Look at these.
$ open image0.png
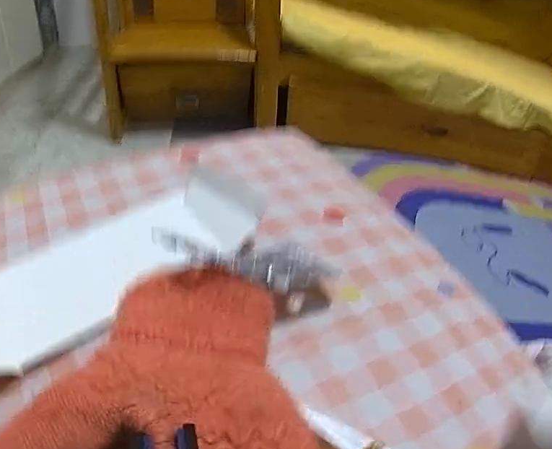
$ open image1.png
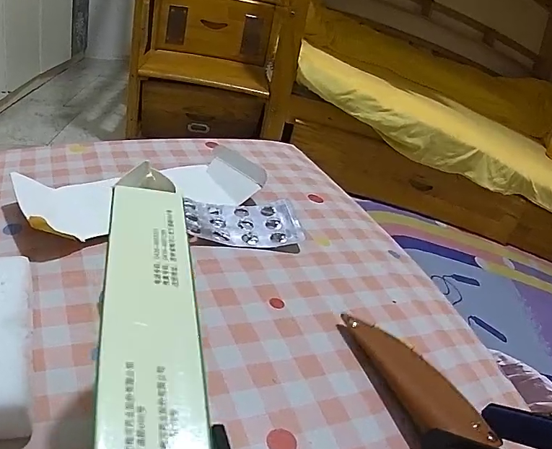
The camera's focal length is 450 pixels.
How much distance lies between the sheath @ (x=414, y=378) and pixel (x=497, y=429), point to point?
6.1 centimetres

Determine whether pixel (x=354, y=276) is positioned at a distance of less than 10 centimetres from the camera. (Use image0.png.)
no

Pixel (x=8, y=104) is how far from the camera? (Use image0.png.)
158.6 centimetres

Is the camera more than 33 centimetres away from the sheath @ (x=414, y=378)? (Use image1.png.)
no

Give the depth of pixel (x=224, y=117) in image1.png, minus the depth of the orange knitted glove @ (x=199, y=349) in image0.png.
130.8 centimetres

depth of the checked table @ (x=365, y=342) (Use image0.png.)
22.1 centimetres

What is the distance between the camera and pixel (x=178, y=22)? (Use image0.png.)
139.7 centimetres

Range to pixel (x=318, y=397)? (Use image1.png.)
21.8 centimetres

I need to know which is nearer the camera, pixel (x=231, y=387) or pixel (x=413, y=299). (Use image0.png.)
pixel (x=231, y=387)

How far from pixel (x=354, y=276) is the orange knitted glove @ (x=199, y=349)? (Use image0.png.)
12.5 centimetres

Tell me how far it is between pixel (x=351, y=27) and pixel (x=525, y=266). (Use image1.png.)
148.5 centimetres

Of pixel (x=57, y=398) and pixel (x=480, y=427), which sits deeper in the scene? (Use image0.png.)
pixel (x=480, y=427)

